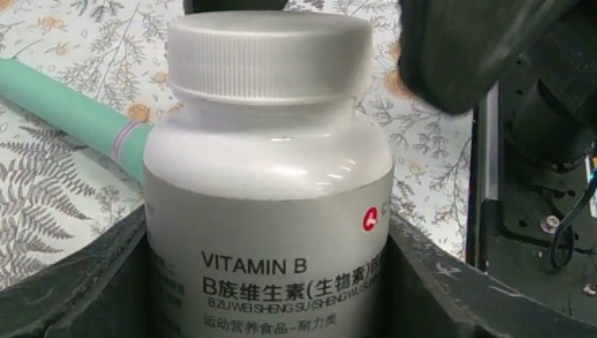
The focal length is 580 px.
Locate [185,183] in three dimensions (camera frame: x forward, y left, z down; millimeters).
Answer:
(102, 20, 3)

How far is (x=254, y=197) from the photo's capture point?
9.8 centimetres

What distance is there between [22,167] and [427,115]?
342 millimetres

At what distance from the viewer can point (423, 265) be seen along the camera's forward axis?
0.337 ft

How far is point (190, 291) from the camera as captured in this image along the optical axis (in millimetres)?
106

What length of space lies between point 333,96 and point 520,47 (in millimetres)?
34

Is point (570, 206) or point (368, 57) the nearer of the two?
point (368, 57)

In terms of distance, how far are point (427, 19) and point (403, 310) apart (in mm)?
57

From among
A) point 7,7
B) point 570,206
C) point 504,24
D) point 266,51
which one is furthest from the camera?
point 7,7

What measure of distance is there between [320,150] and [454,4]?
0.038 metres

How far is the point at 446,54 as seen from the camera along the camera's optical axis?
0.074 meters

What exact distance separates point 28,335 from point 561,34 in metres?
0.410

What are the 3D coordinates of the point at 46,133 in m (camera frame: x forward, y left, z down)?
(0.463, 0.206, -0.029)

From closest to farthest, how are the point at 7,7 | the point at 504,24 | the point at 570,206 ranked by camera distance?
the point at 504,24
the point at 570,206
the point at 7,7

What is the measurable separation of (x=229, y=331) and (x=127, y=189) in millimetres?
359

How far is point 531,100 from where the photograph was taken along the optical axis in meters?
0.465

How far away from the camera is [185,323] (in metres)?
0.108

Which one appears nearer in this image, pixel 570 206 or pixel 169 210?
pixel 169 210

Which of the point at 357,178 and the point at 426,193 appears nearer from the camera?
the point at 357,178

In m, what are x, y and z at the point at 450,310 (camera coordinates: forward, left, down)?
(0.083, -0.021, 0.020)

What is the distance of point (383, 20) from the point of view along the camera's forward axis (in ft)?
1.913

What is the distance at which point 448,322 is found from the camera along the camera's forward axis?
8.3 cm

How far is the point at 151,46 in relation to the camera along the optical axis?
1.742 feet
